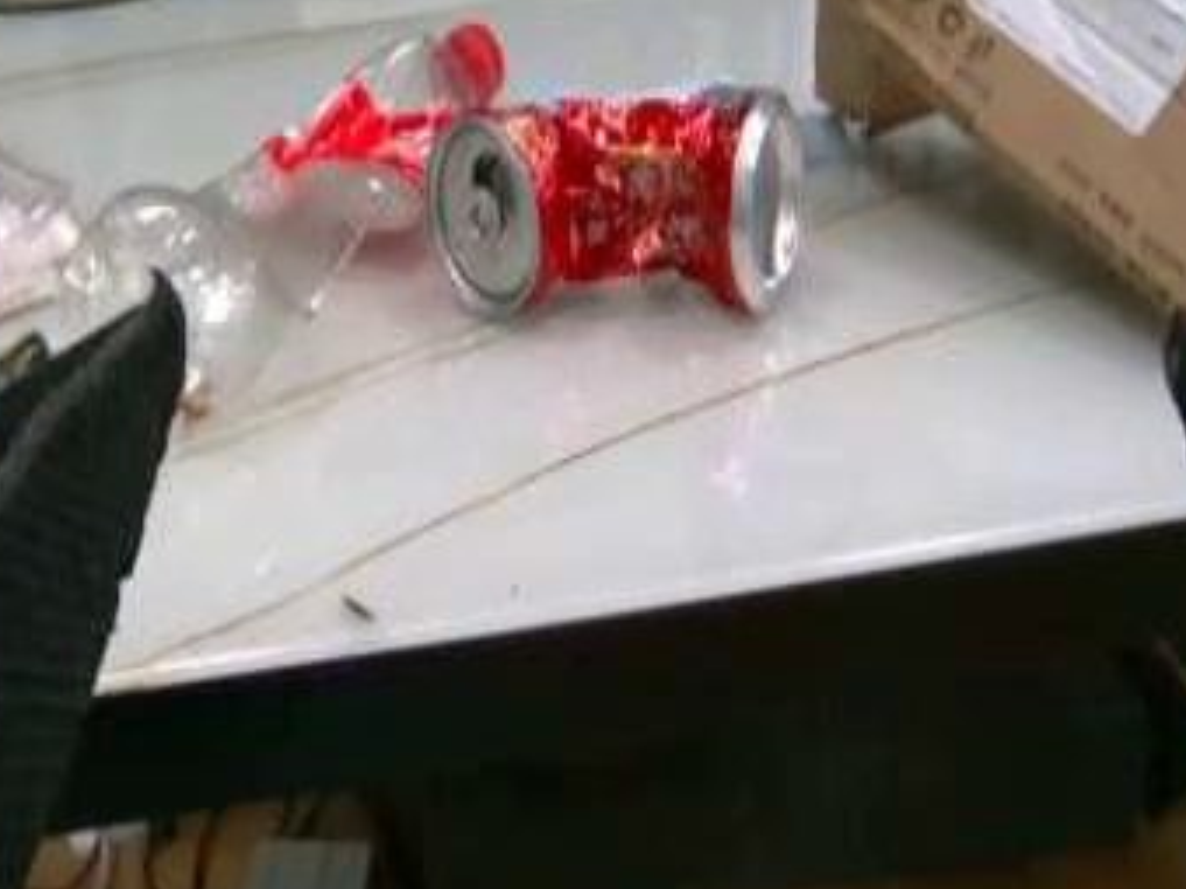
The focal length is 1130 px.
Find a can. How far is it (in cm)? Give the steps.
Position in the image: (575, 190)
Edges: (432, 205), (799, 200)
Span in the image = sqrt((799 - 432)^2 + (205 - 200)^2) = 367 px
True span: about 12.9 cm
Depth = focal length * true span / span in the image = 1130 * 12.9 / 367 = 39.7 cm
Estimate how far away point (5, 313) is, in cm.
42.3
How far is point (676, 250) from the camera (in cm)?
39.3
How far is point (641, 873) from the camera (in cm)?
115.4
